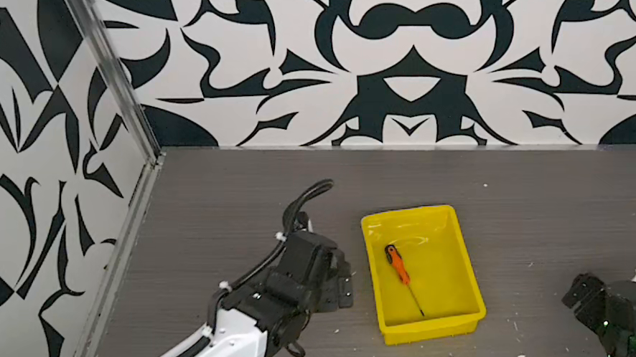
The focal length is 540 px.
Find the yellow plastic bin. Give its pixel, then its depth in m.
(424, 284), 1.019 m
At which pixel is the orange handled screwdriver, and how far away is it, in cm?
(390, 253), 103.0 cm
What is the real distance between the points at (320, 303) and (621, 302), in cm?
40.8
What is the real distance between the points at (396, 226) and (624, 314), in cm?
48.6
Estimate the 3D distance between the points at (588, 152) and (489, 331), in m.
0.543
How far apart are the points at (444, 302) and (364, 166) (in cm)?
39.6
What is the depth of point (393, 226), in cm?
108.6
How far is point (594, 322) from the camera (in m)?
0.821
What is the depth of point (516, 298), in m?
0.999
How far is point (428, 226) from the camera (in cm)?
108.2
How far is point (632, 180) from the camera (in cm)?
121.7
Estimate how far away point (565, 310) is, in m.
0.852
